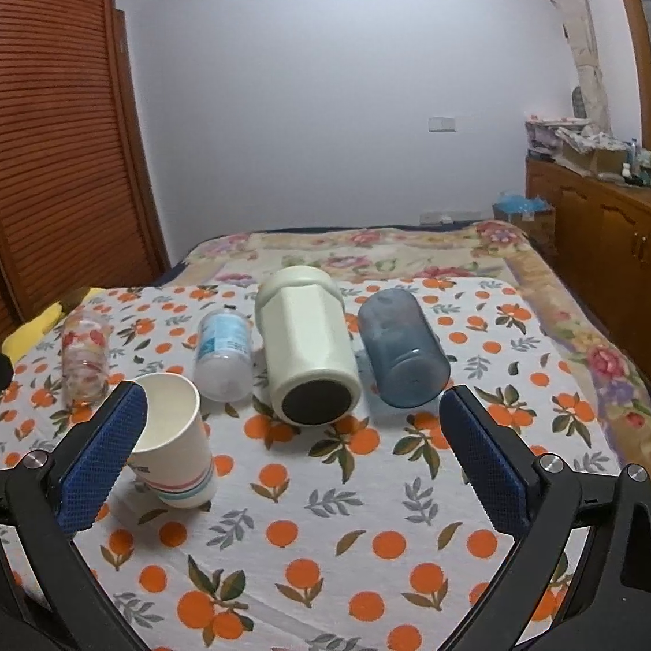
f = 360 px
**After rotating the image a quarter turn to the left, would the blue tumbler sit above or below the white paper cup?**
Above

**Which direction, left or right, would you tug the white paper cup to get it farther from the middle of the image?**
Left

